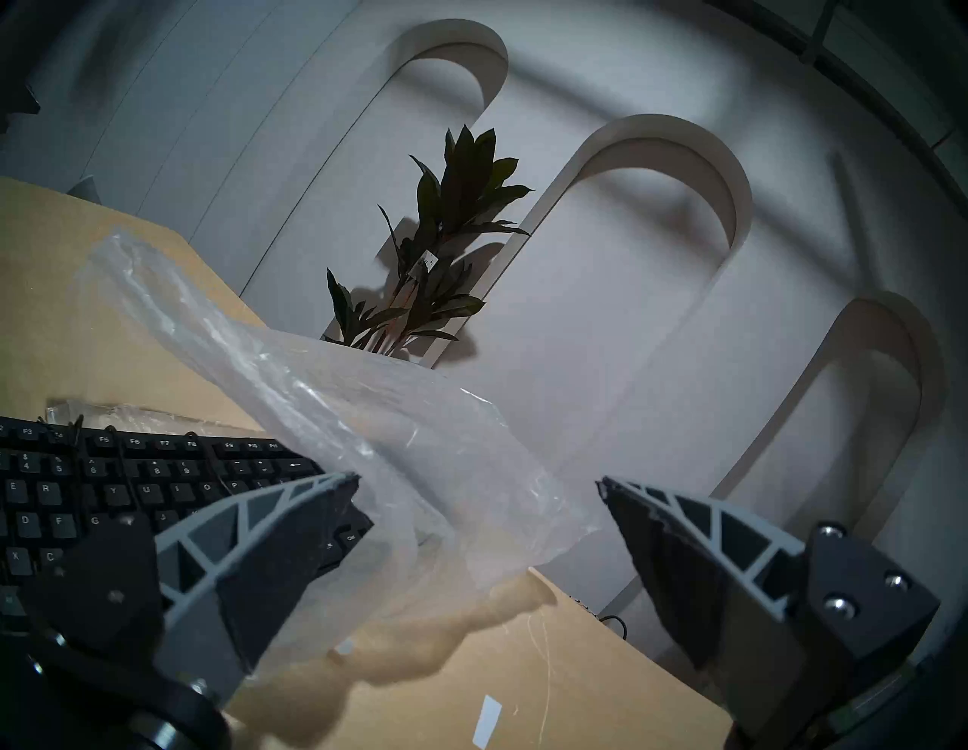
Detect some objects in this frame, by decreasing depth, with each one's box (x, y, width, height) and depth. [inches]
1. green potted plant: [321, 126, 210, 229], 61.4 in
2. white paper piece: [473, 695, 29, 55], 8.9 in

